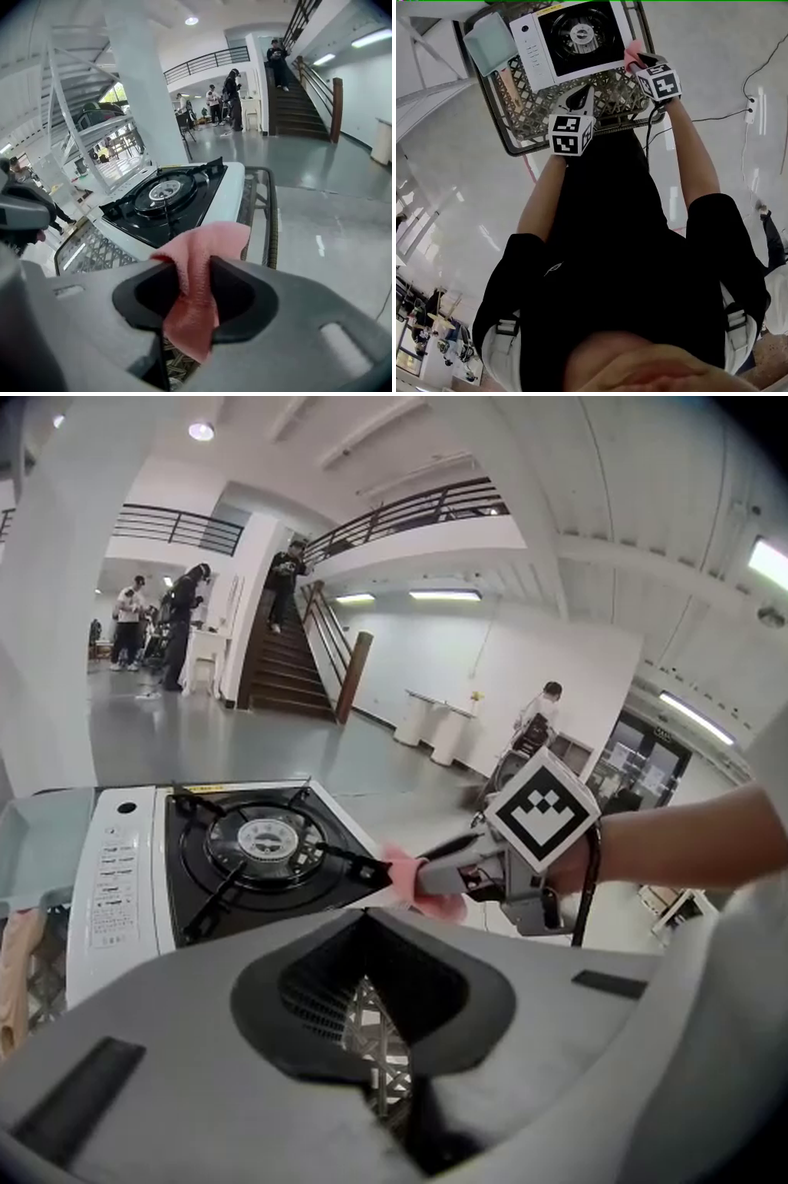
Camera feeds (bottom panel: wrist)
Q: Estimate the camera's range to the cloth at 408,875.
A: 0.24 m
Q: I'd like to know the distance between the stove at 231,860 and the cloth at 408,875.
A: 0.18 m
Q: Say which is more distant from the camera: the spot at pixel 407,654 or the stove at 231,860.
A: the spot at pixel 407,654
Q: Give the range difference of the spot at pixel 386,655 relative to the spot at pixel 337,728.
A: 0.84 m
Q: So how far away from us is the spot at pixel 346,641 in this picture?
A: 3.08 m
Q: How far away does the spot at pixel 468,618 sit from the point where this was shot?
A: 2.90 m
